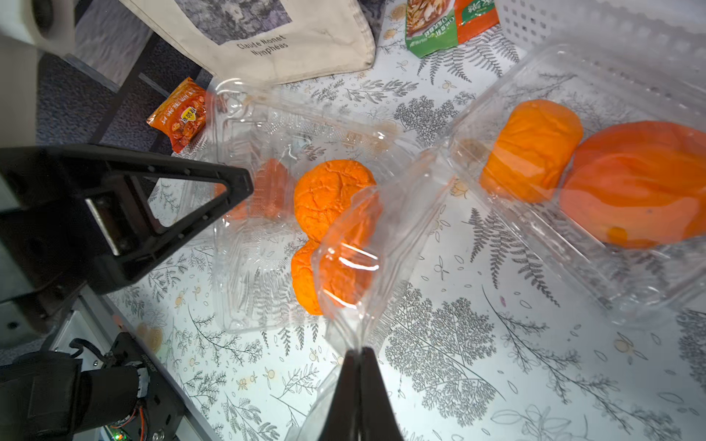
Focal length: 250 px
is the surface at (357, 100) closer than 210 mm to the camera
Yes or no? Answer: No
does the surface at (118, 67) sit closer to the lens than the surface at (191, 407) does
Yes or no? Answer: No
I want the one farther from the camera, the surface at (436, 390) or the surface at (63, 76). Answer: The surface at (63, 76)
Report the point-to-point distance between the surface at (357, 100) and the surface at (436, 390). Roughly is fine. Answer: About 330 mm
Tell me which of the surface at (249, 74) and the surface at (316, 402) sits nearer to the lens. Answer: The surface at (316, 402)
How far do you reckon the surface at (118, 67) is from the surface at (63, 76)? Roughly is fine. Answer: About 81 mm
Distance, the surface at (191, 407) to the surface at (249, 74)? Roughly is fine. Answer: About 494 mm
